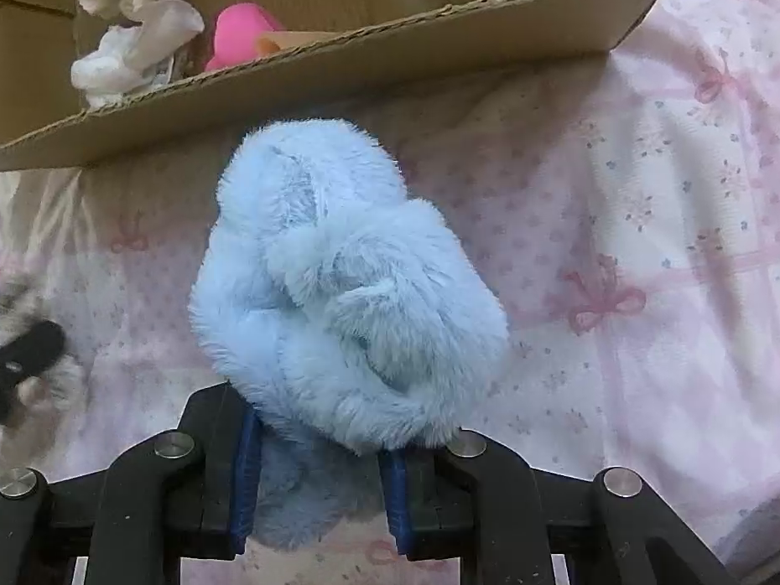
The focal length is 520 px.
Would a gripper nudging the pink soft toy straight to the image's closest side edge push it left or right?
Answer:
Left
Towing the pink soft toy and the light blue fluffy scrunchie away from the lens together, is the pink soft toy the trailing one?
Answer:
No
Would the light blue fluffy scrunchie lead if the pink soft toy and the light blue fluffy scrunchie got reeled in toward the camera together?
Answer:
Yes
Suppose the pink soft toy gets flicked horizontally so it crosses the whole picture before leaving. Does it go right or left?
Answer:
Right
